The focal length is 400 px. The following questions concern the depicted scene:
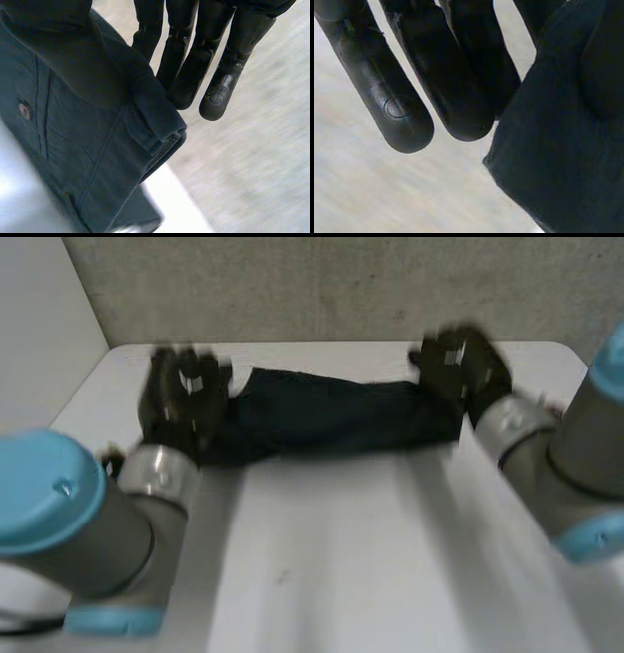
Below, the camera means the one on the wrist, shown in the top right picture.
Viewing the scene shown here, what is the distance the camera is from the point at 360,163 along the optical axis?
657 mm

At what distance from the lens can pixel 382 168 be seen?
0.658 m

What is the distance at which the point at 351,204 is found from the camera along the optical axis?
25.69 inches

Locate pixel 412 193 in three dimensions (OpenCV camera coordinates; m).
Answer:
(-0.090, 0.127, 0.659)

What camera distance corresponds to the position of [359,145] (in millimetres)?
658

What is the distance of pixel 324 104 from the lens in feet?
2.158

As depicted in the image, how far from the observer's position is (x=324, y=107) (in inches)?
25.88

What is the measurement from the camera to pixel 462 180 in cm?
66.5

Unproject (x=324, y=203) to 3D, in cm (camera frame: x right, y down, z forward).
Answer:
(-22.7, 13.9, 65.0)

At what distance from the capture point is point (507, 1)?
0.685 metres

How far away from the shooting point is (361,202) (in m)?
0.654

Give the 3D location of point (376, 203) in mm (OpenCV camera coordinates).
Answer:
(-148, 142, 655)
